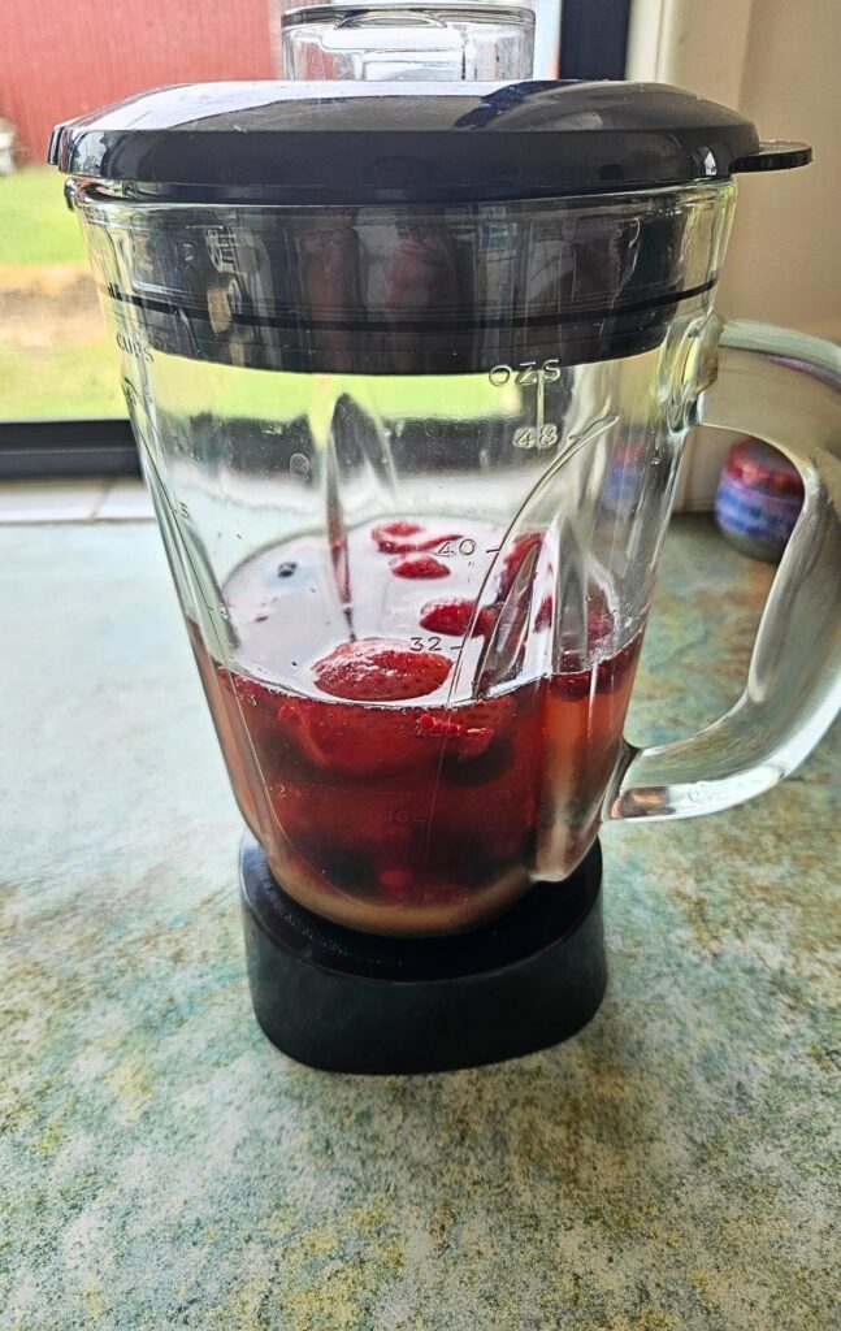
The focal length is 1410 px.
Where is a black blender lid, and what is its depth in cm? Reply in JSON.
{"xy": [411, 141], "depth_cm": 30.7}
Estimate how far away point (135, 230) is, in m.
0.360
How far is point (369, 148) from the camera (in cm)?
30.7
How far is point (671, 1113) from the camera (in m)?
0.436
